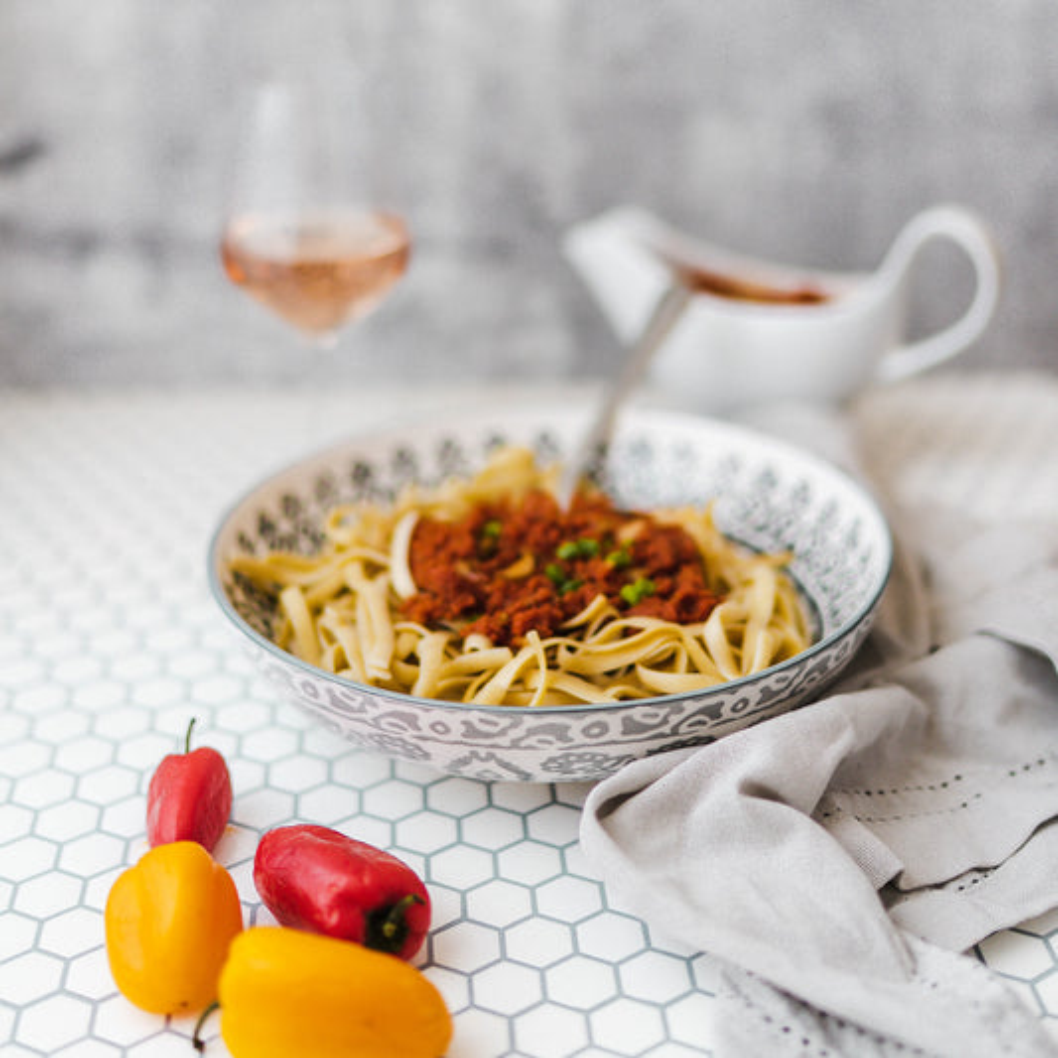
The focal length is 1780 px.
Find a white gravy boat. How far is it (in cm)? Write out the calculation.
Position in the image: (779, 308)
Endpoints: (596, 296), (989, 316)
Apparent span = √((989 - 596)² + (316 - 296)²) = 394 px
Actual span ≈ 17.0 cm
Depth = focal length × actual span / apparent span = 1780 × 17.0 / 394 = 76.8 cm
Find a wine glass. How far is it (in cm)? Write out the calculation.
Position in the image: (310, 213)
Endpoints: (290, 82), (332, 346)
Apparent span = √((332 - 290)² + (346 - 82)²) = 267 px
Actual span ≈ 10.5 cm
Depth = focal length × actual span / apparent span = 1780 × 10.5 / 267 = 70.0 cm
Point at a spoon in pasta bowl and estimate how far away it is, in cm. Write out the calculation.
Position in the image: (622, 388)
Endpoints: (560, 505), (683, 280)
Apparent span = √((683 - 560)² + (505 - 280)²) = 256 px
Actual span ≈ 10.2 cm
Depth = focal length × actual span / apparent span = 1780 × 10.2 / 256 = 70.9 cm
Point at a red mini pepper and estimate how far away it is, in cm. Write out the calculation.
Position in the image: (342, 888)
Endpoints: (257, 852), (427, 925)
Apparent span = √((427 - 257)² + (925 - 852)²) = 185 px
Actual span ≈ 5.1 cm
Depth = focal length × actual span / apparent span = 1780 × 5.1 / 185 = 49.1 cm
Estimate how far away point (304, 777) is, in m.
0.57
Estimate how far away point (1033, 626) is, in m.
0.57
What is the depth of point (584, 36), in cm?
82.6
